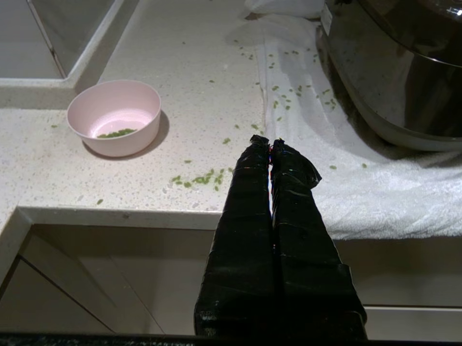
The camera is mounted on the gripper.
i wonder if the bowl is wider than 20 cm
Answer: no
